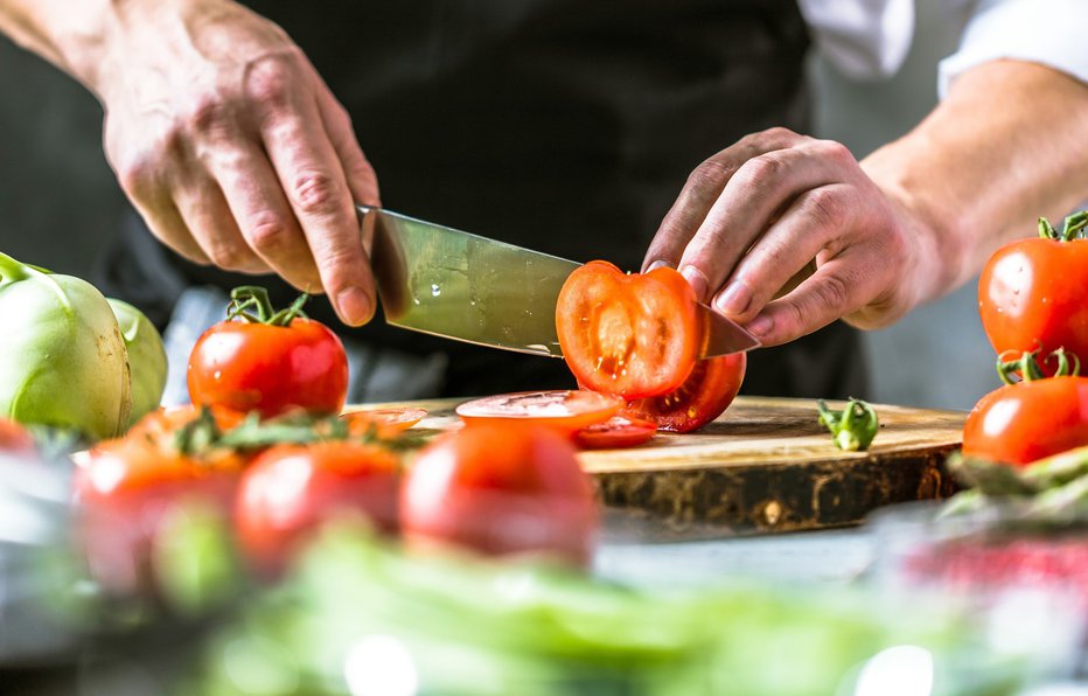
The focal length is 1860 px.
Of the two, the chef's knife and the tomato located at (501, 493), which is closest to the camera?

The tomato

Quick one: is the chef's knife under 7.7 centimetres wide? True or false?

True

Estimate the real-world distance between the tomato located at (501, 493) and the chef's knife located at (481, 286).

Approx. 37.3 centimetres

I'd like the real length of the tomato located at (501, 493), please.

Approx. 6.2 centimetres

